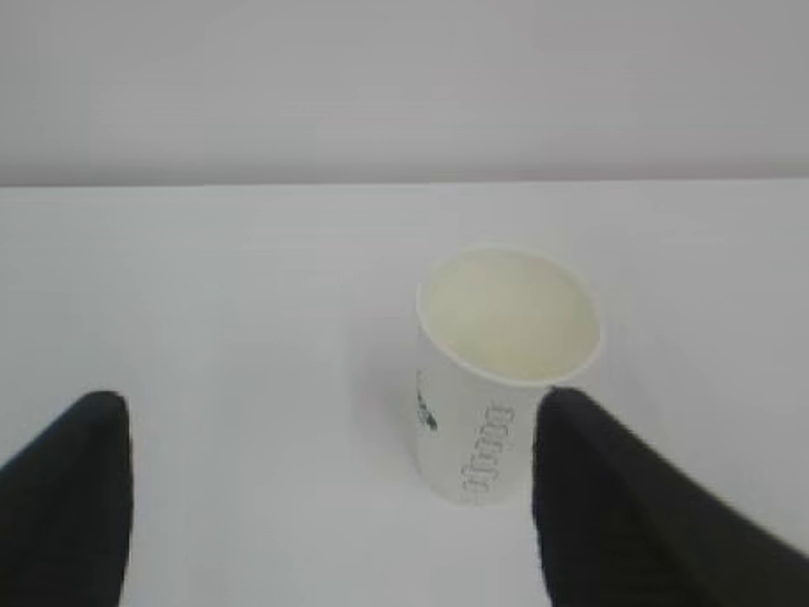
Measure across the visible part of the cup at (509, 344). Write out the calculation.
Real size ≈ 12.7 cm
Opposite edges: (509, 248), (509, 494)
Size in the image = 494 − 248 = 246 px
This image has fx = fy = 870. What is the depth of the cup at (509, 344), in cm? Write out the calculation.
Distance = focal length × real size ÷ size in the image = 870 × 12.7 ÷ 246 = 44.9 cm
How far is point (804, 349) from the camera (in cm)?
54.8
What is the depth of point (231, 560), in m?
0.43
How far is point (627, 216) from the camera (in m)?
0.64
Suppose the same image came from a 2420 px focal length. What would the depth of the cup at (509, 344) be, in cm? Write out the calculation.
Distance = focal length × real size ÷ size in the image = 2420 × 12.7 ÷ 246 = 124.9 cm
